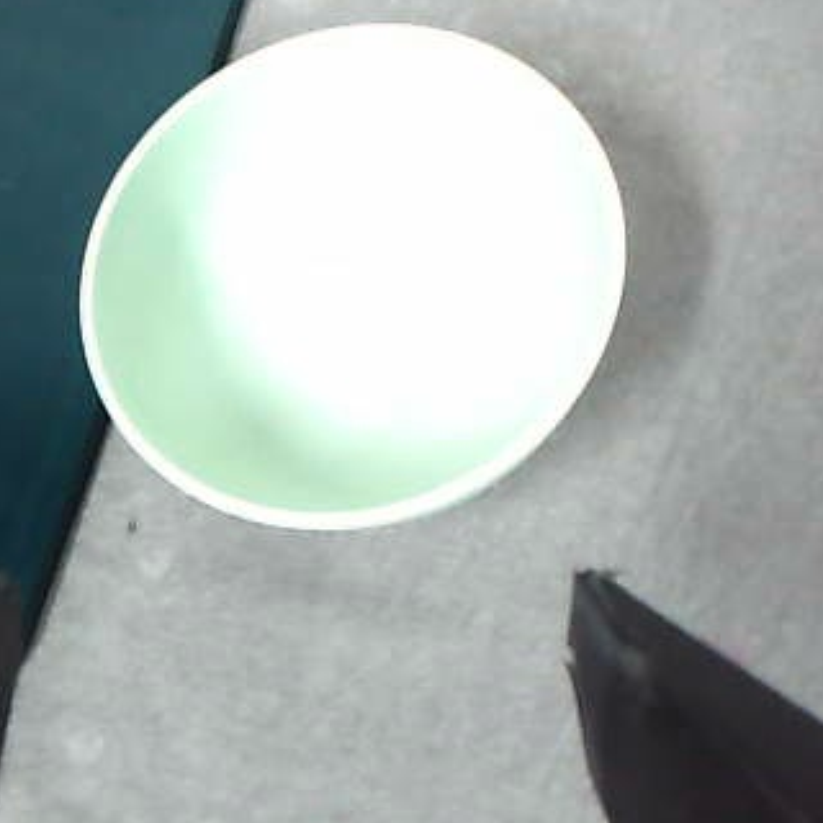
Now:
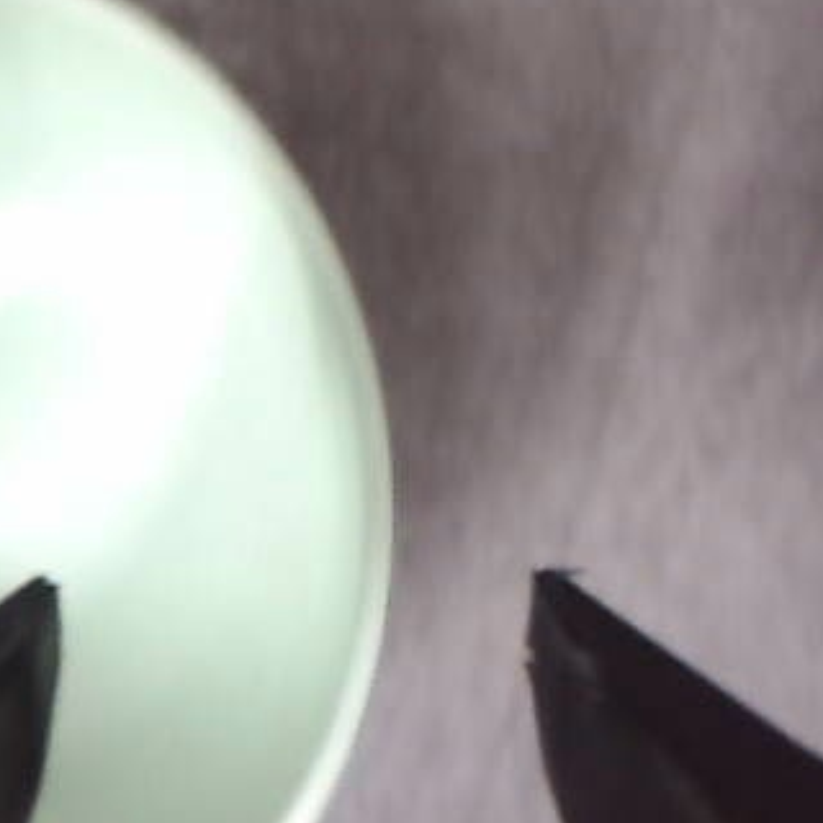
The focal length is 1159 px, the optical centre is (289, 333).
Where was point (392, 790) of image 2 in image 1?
[576, 549]
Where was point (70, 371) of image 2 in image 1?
[396, 301]
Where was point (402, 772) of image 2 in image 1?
[583, 538]
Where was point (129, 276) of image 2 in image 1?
[440, 251]
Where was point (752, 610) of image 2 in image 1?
[804, 445]
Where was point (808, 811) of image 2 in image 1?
on the gripper
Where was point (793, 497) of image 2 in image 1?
out of view
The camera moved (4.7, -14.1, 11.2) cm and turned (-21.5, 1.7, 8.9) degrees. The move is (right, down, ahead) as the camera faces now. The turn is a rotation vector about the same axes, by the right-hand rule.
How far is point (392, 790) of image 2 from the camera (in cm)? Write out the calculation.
Match in image 1: (576, 549)
Lens distortion: small
Without the rotation = (576, 549) rotated by (21.5, -1.7, -8.9) degrees = (537, 66)
Shift in y = 66 - 790 = -724 px
Pixels from centre = 66 - 333 = -267 px
Depth = (focal length × move down - pixels from centre × move ahead) / shift = (1159 × (-14.1) - (-267) × 11.2) / (-724) = (-16341.9 - (-2990.4)) / (-724) = -13351.5 / (-724) = 18.4 cm
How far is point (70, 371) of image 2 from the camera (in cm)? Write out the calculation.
Match in image 1: (396, 301)
Lens distortion: small
Without the rotation = (396, 301) rotated by (21.5, -1.7, -8.9) degrees = (326, -174)
Shift in y = -174 - 371 = -545 px
Pixels from centre = -174 - 333 = -507 px
Depth = (focal length × move down - pixels from centre × move ahead) / shift = (1159 × (-14.1) - (-507) × 11.2) / (-545) = (-16341.9 - (-5678.4)) / (-545) = -10663.5 / (-545) = 19.6 cm
